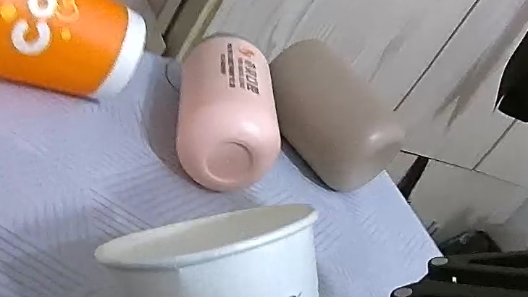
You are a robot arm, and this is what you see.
Q1. Suppose I rotate this shot 90° clockwise to make it portrait. Will the pink bottle near <227, 117> sit higher or lower in the frame than the tan bottle near <332, 117>?
A1. higher

Q2. If you cropped inward from the right edge of this photo, which would be cut off first, the pink bottle near <227, 117> or the tan bottle near <332, 117>?
A2. the tan bottle

